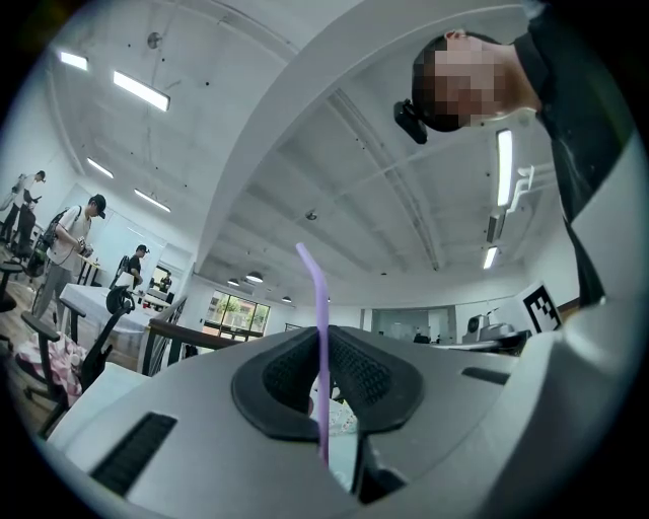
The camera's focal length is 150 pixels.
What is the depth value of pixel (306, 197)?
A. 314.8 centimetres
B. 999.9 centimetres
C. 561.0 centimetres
A
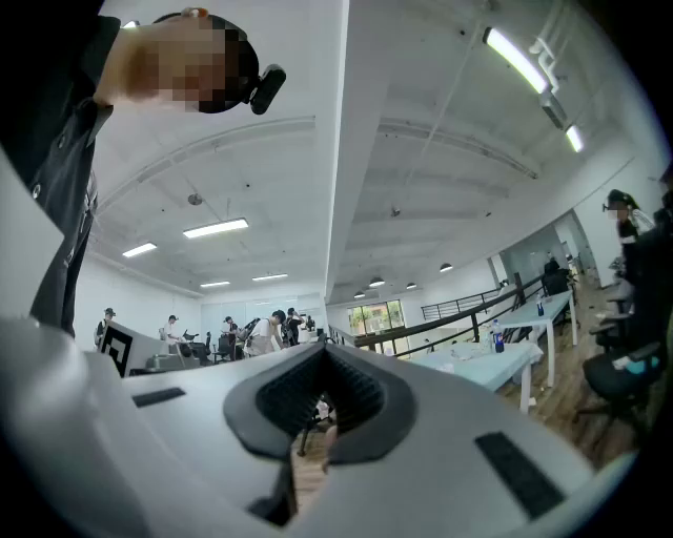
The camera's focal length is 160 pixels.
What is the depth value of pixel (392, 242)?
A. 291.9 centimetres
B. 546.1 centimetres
B
